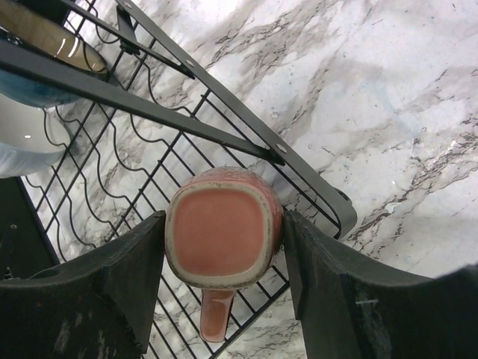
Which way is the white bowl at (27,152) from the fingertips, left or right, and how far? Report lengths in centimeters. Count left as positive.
20.0
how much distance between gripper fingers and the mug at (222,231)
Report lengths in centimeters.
2.4
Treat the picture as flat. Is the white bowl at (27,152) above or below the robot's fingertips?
above
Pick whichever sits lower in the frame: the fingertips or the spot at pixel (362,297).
the spot at pixel (362,297)
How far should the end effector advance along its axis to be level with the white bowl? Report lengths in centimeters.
12.1
